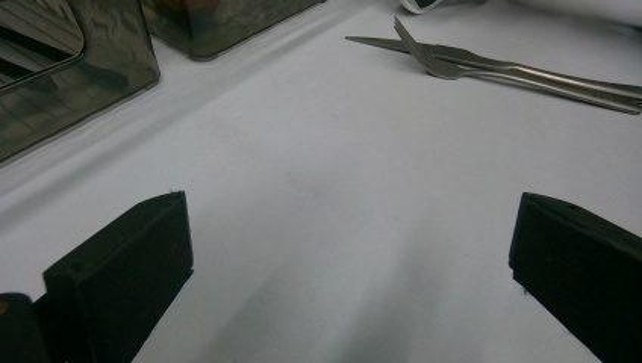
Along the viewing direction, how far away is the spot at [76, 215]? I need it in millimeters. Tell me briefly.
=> Relative to the camera, the spot at [76, 215] sits at a depth of 136 mm.
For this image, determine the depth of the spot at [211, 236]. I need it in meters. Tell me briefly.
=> Looking through the camera, the spot at [211, 236] is about 0.138 m away.
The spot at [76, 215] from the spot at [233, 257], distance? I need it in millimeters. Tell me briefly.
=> Straight-line distance, the spot at [76, 215] to the spot at [233, 257]: 69 mm.
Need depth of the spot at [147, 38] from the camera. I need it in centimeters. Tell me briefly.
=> The camera is separated from the spot at [147, 38] by 17.2 cm.
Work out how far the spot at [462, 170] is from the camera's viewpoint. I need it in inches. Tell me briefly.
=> The range from the camera to the spot at [462, 170] is 7.1 in.
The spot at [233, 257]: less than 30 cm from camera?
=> Yes.
